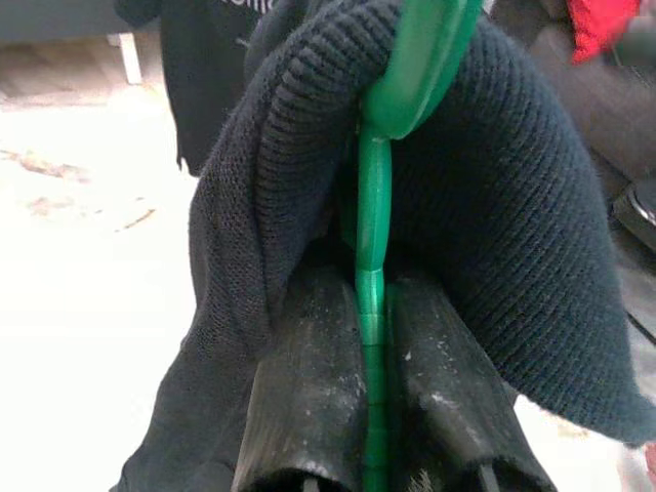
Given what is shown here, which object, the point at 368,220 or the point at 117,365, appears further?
the point at 117,365

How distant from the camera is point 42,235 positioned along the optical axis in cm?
92.9

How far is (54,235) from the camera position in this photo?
93.3 centimetres

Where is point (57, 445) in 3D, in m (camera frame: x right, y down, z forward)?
(-0.477, 0.345, 0.718)

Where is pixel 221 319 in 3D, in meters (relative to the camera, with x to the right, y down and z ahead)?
(-0.021, 0.014, 0.080)

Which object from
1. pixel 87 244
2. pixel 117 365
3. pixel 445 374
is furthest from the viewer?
pixel 87 244

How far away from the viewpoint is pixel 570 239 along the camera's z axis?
0.067m

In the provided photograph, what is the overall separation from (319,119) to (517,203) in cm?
3.4

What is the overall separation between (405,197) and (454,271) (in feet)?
0.055

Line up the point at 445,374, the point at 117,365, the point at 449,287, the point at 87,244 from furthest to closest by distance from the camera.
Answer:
the point at 87,244 → the point at 117,365 → the point at 449,287 → the point at 445,374

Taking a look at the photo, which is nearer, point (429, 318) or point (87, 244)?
point (429, 318)

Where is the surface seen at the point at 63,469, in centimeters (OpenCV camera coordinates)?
(-45.7, 37.8, 70.0)

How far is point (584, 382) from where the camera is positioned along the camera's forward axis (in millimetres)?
76

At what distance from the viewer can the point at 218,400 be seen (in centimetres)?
10.8

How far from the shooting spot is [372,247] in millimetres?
72

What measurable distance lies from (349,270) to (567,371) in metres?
0.044

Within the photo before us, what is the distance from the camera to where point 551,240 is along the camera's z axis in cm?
6.7

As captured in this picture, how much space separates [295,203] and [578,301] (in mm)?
51

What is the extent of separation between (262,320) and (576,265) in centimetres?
5.5

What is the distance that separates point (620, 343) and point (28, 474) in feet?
2.971

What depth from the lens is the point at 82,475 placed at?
70.0 centimetres

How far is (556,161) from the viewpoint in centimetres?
6.3
